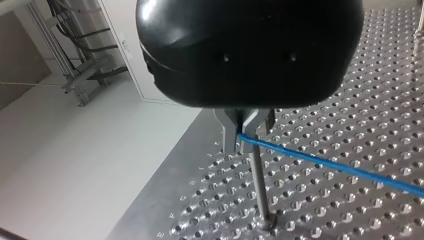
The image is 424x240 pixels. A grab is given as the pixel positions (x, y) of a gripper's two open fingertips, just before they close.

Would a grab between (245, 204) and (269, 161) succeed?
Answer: No

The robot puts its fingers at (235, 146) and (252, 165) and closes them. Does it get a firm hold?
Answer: No

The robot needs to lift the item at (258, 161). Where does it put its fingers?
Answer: [[242, 162], [277, 204]]

